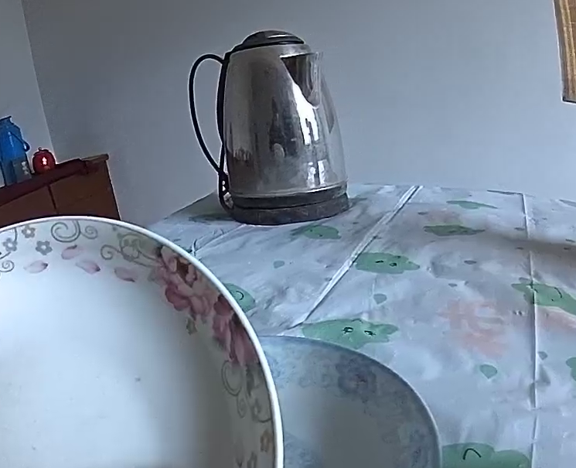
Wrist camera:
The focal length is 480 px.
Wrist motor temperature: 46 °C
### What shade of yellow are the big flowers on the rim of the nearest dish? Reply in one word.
Pink

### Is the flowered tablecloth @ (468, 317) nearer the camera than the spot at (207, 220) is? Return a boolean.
true

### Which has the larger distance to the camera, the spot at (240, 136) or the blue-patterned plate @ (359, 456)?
the spot at (240, 136)

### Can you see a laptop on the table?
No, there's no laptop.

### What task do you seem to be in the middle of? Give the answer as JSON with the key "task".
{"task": "handling dishes at a table"}

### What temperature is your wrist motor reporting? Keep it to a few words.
46 °C

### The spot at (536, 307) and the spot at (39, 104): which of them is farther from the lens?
the spot at (39, 104)

